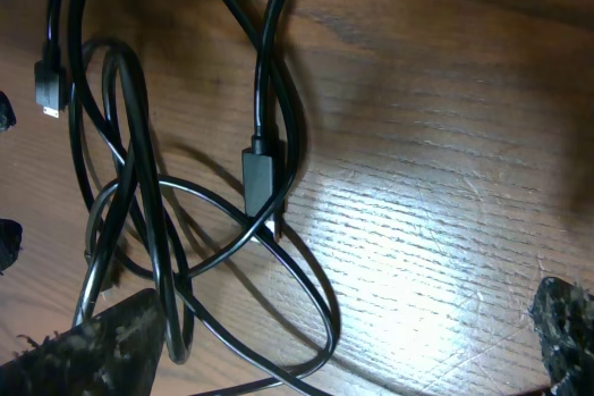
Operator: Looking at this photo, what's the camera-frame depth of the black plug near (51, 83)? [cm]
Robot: Estimated at 16.1 cm.
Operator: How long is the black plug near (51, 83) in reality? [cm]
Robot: Approximately 3.3 cm.
